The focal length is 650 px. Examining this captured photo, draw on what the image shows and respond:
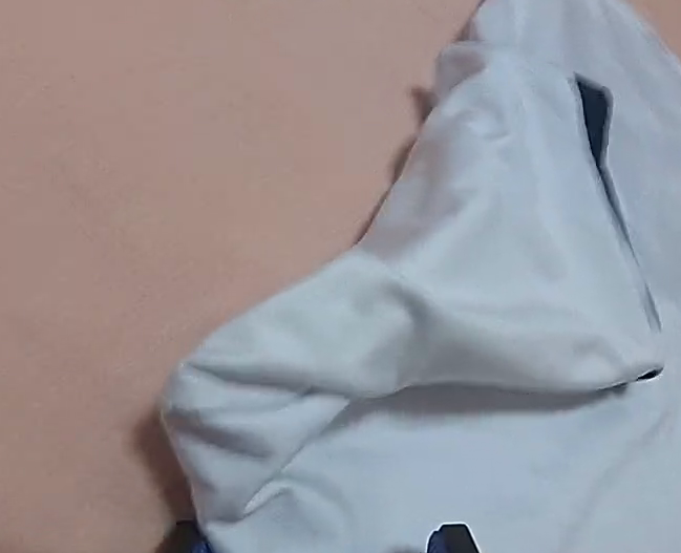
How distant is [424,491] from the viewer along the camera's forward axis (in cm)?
13.9

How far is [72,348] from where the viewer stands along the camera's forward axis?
0.386 ft

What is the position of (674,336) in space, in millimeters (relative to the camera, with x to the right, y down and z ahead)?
(134, 20, 234)

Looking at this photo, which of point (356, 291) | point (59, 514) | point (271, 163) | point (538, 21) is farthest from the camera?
point (538, 21)

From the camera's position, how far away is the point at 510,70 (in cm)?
19.3

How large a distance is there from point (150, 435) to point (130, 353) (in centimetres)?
1.7

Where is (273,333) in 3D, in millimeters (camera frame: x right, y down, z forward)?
(-12, 10, 117)

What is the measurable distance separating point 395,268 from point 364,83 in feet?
0.28

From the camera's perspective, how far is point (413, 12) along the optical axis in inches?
9.32

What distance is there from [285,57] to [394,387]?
107 millimetres

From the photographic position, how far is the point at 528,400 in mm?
165

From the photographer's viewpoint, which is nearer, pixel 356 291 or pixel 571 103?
pixel 356 291

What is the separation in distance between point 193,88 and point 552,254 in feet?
0.34

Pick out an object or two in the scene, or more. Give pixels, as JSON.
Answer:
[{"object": "pale blue shirt", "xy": [494, 389]}]

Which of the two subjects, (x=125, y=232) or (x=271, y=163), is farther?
(x=271, y=163)

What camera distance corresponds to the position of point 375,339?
12.8cm

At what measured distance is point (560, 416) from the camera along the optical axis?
0.17 m

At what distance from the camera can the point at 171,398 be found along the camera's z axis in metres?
0.11
